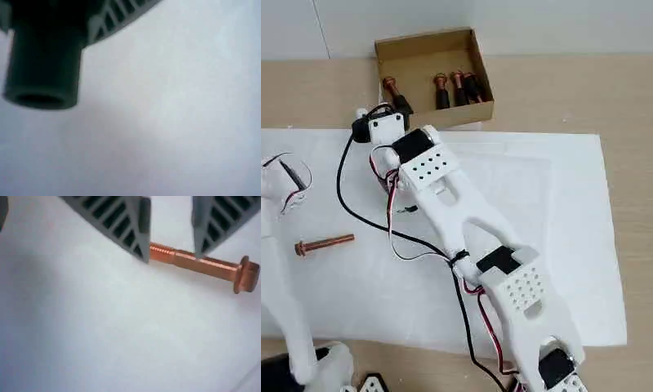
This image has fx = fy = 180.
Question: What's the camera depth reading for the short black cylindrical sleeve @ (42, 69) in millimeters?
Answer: about 64mm

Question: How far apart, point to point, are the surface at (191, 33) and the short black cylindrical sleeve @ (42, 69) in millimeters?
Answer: about 124mm

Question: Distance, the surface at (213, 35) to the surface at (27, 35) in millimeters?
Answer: about 136mm

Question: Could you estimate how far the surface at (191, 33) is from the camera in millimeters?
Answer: about 149mm

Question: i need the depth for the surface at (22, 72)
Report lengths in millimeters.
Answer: about 64mm

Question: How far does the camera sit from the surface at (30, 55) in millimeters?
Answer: about 64mm

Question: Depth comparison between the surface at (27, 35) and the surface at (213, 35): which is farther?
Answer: the surface at (213, 35)

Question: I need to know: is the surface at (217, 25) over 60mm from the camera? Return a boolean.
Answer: true

